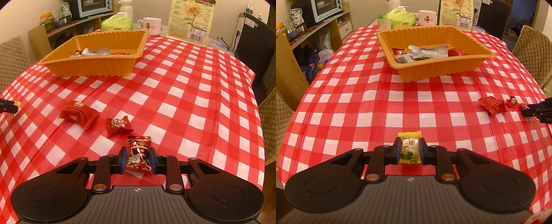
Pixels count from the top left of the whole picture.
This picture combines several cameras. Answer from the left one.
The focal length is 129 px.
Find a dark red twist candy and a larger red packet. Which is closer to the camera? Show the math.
Dark red twist candy: at (138, 152), depth ≈ 13.5 cm
Larger red packet: at (78, 114), depth ≈ 18.5 cm
Comparison: 13.5 < 18.5
Closer to the camera: dark red twist candy
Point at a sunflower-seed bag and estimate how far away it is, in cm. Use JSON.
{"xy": [191, 22], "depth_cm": 40.7}
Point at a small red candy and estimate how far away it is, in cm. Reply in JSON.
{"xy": [119, 126], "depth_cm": 17.9}
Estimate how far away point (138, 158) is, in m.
0.131
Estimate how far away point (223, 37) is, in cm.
79.6
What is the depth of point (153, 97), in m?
0.240
